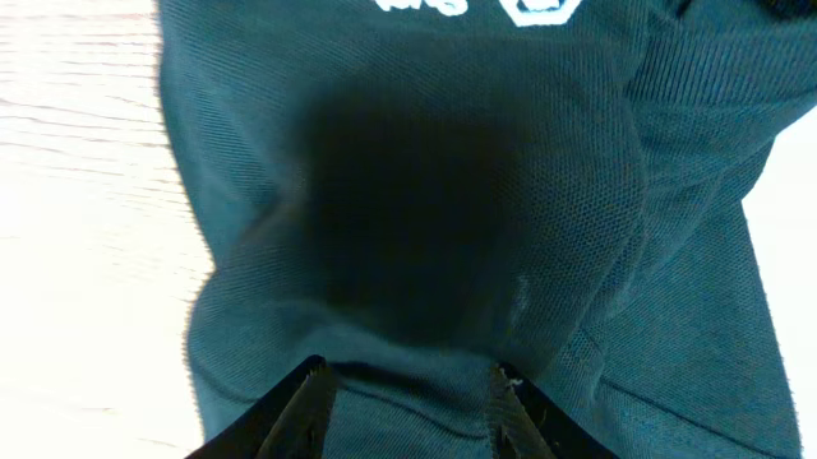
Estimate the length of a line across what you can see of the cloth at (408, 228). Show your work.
Real size ≈ 17.1 cm
Edge pixels: (202, 228), (746, 228)
Size in pixels = 746 − 202 = 544 px
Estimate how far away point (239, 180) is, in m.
0.124
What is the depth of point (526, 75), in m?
0.085
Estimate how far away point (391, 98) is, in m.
0.092
